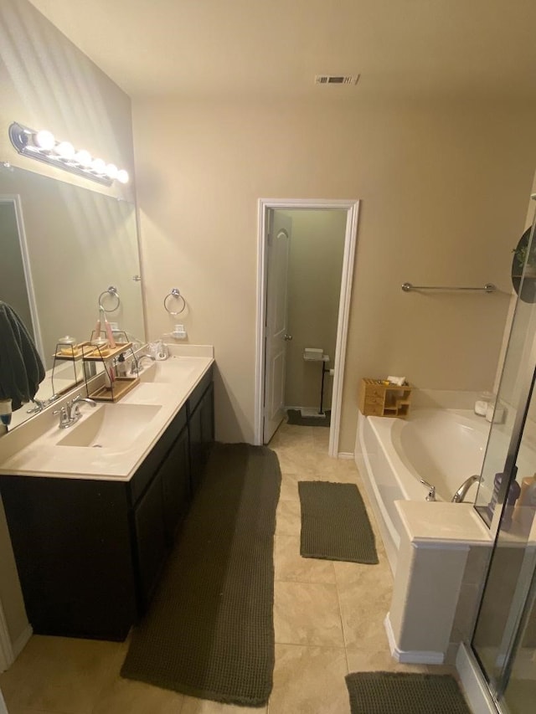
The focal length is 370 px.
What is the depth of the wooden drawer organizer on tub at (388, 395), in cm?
276.5
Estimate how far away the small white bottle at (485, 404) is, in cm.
280.9
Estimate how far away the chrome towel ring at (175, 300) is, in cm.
284.8
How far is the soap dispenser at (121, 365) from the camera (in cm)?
235.2
